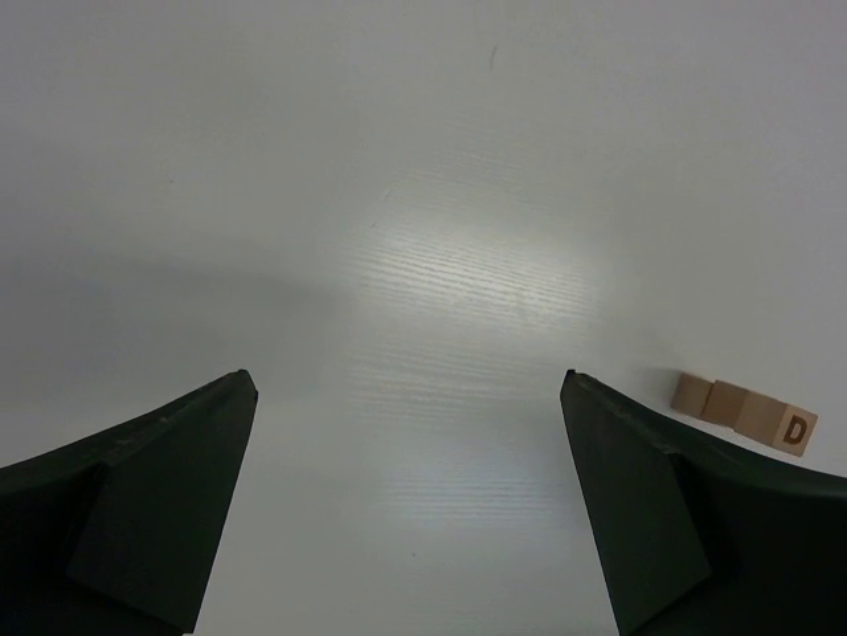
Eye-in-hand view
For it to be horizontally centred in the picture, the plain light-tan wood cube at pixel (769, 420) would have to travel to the left.
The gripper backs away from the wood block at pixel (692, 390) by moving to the left.
